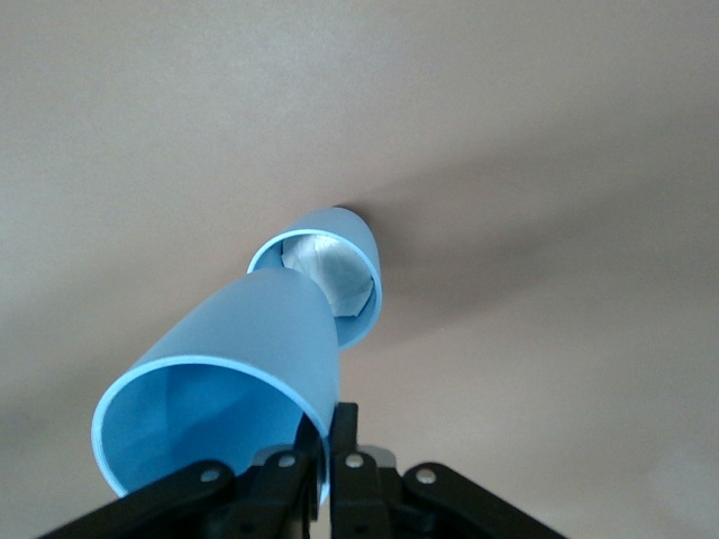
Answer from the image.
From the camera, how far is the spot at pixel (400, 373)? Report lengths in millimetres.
approximately 383 millimetres

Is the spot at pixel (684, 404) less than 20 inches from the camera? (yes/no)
yes

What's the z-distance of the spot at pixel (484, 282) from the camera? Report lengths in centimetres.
approximately 34.6 centimetres

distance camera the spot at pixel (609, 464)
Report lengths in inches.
approximately 15.9 inches

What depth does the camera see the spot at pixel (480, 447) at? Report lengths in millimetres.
approximately 407 millimetres

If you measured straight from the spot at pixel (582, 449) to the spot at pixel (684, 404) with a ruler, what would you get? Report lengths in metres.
approximately 0.094 metres

